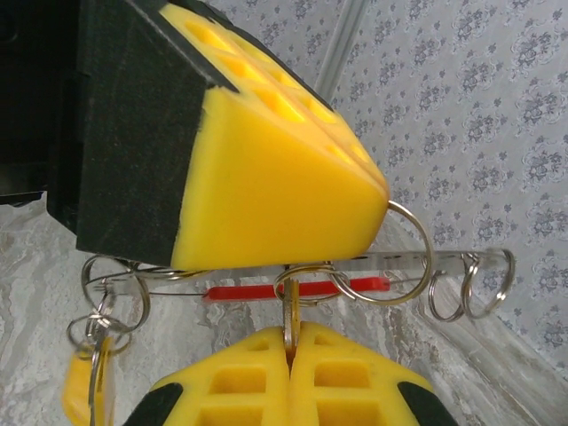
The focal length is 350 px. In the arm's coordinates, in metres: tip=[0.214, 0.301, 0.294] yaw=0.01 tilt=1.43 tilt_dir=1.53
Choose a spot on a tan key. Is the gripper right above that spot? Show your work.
Tan key: at (288, 320)
Going straight down, the gripper lands at: (289, 344)
Error right in the picture ≈ -0.004 m
Error up in the picture ≈ -0.002 m
Picture right, in the arm's axes = (cos(yaw), sin(yaw)) = (cos(0.01), sin(0.01)) = (1.000, 0.010)
Picture up, in the arm's axes = (-sin(yaw), cos(yaw)) = (-0.010, 1.000)
Move = error right × picture right + error up × picture up = -0.004 × (1.000, 0.010) + (-0.002) × (-0.010, 1.000) = (-0.004, -0.002) m
New position = tip + move = (0.214, 0.301) + (-0.004, -0.002) = (0.210, 0.299) m
Distance to move = √((-0.004)² + (-0.002)²) = 0.004 m
Lined up (within 0.02 m)? 0.004 < 0.02, so yes
